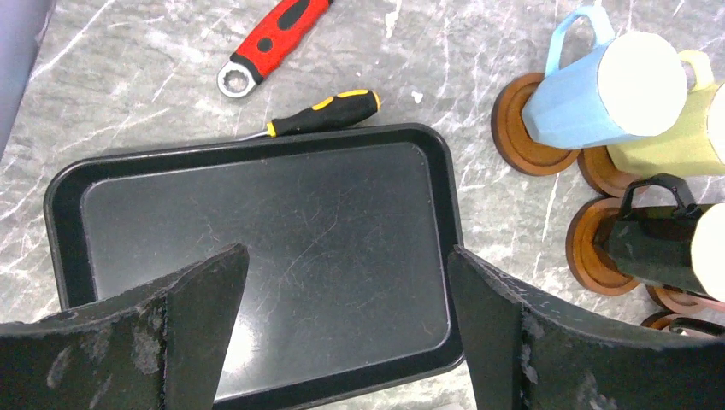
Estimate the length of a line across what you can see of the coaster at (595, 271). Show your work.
True span ≈ 10.5 cm
Edge pixels: (588, 203), (608, 295)
Span in the image = √((608 - 588)² + (295 - 203)²) = 94 px
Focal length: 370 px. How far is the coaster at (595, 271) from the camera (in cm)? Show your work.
Depth = focal length × true span / span in the image = 370 × 10.5 / 94 = 41.3 cm
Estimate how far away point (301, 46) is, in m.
0.348
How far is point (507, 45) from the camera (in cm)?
39.5
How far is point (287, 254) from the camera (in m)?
0.343
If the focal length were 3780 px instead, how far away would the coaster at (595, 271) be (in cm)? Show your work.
Depth = focal length × true span / span in the image = 3780 × 10.5 / 94 = 422.2 cm
